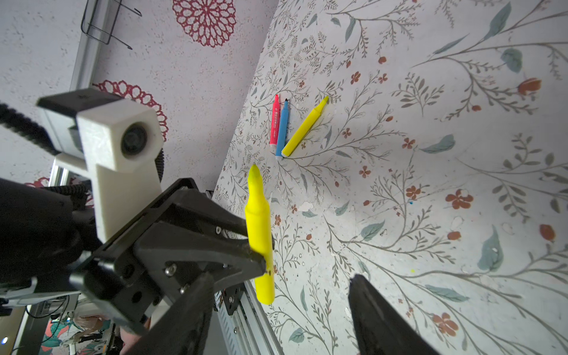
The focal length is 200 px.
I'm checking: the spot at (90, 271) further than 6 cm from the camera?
yes

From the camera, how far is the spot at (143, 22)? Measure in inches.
Around 19.6 in.

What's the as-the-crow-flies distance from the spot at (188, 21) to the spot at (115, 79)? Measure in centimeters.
My estimate is 23.9 cm.

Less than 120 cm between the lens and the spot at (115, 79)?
yes

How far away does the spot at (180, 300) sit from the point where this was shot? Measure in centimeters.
Roughly 7.4 cm.

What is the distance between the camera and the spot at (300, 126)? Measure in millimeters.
The depth is 344 mm.

